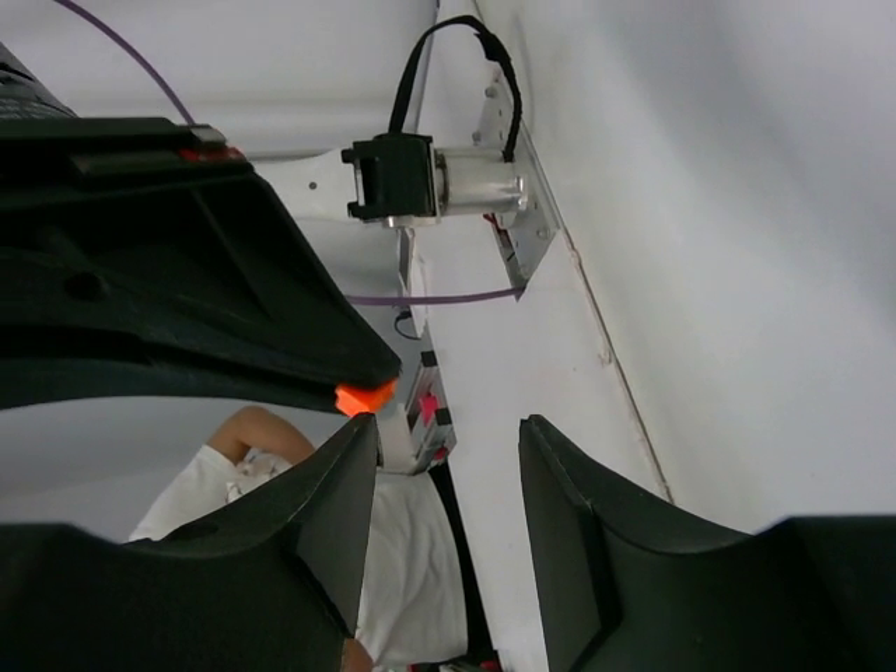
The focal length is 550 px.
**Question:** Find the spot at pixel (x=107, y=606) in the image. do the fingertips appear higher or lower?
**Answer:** Higher

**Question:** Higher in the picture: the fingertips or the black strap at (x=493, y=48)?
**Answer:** The black strap at (x=493, y=48)

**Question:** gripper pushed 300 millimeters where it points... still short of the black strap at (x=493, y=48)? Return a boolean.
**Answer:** True

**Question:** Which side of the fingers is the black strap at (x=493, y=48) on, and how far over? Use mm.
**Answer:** 38 right

